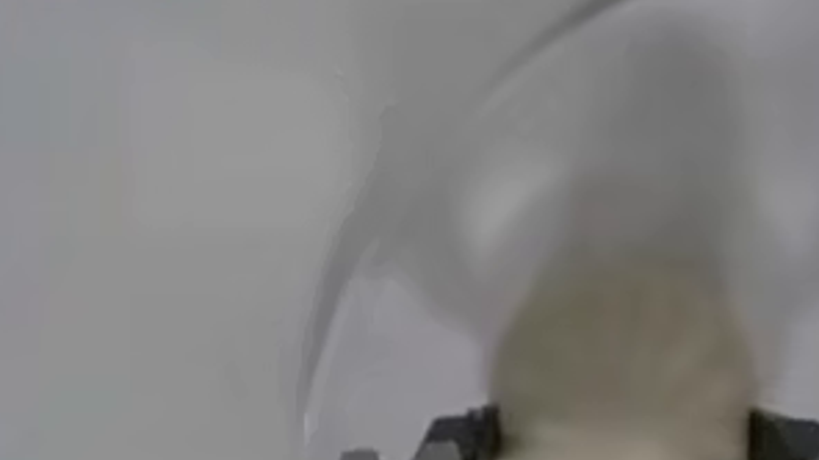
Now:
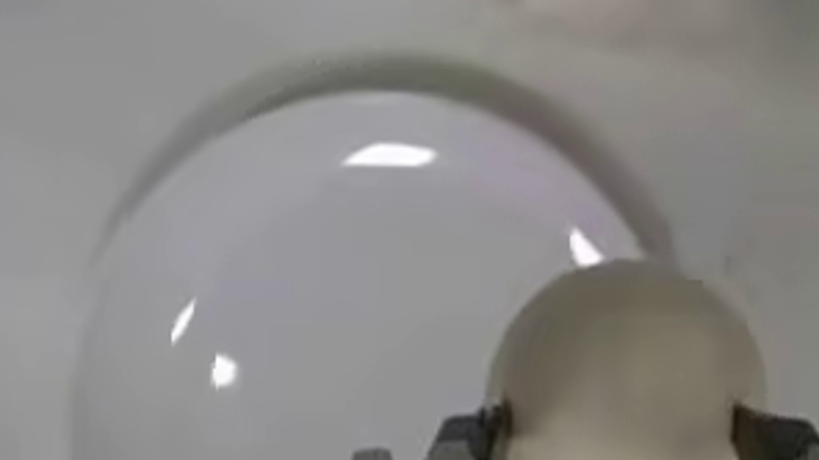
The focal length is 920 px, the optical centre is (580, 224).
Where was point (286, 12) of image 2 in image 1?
out of view
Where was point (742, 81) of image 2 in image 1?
out of view
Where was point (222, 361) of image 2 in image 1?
out of view
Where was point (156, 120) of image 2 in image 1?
[391, 79]
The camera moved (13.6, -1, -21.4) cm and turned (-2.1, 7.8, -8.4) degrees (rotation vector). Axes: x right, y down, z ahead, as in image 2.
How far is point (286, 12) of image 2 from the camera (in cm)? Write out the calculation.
Match in image 1: out of view, so can't triangulate
Depth ≈ 49.1 cm
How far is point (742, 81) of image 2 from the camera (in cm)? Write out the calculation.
Match in image 1: out of view, so can't triangulate
Depth ≈ 53.8 cm
